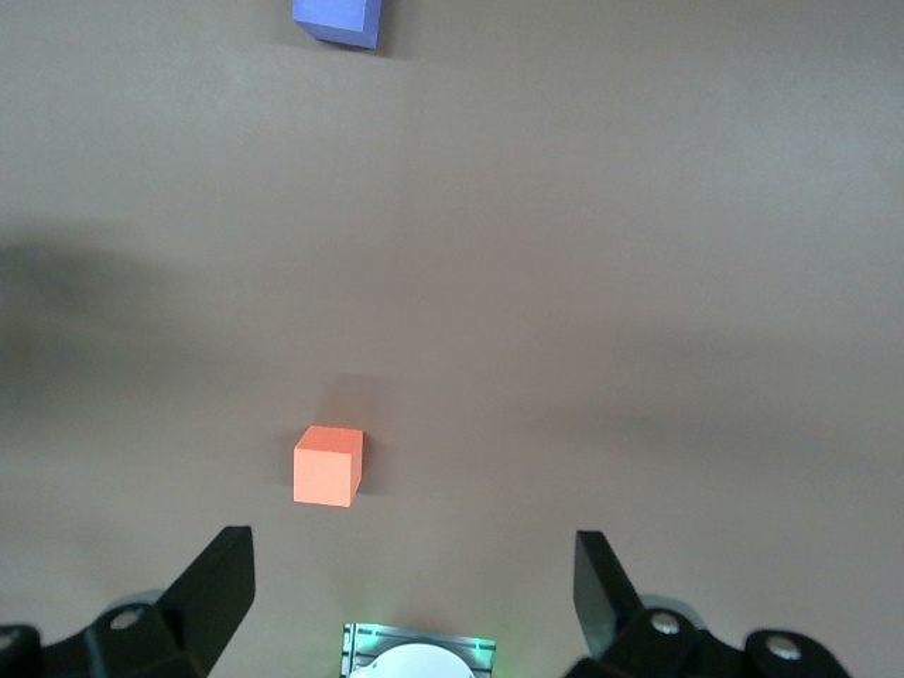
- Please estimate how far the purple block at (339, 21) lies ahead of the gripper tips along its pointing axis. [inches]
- 12 inches
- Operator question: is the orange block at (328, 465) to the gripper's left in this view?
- yes
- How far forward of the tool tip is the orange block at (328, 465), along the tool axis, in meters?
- 0.39 meters
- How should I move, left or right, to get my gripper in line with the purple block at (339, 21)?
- left
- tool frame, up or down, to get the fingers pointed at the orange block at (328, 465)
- down
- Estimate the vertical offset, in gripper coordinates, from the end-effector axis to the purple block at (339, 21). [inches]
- up 11 inches
